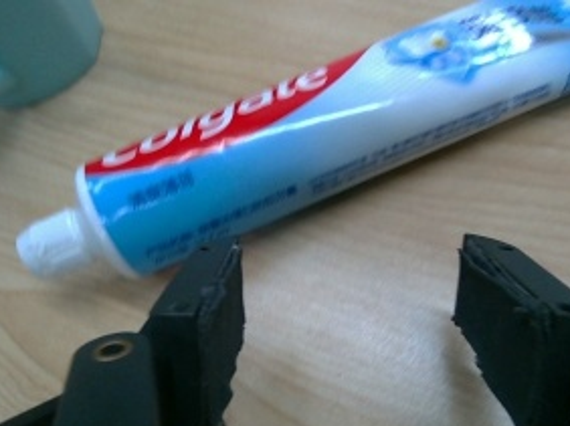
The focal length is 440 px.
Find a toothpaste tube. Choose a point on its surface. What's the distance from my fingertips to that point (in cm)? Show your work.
Where the fingertips would meet: at (347, 267), depth ≈ 11.2 cm
Toothpaste tube: at (237, 166), depth ≈ 12.2 cm
Ahead = object depth − fingertip depth = 12.2 − 11.2 = 1.0 cm
Right of the fingertips ≈ -3.0 cm
Down from the fingertips ≈ -2.7 cm
Total distance = √(ahead² + right² + down²) = √(1.0² + (-3.0)² + (-2.7)²) = 4.2 cm
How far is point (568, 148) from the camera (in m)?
0.143
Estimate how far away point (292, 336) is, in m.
0.128
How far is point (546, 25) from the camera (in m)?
0.149
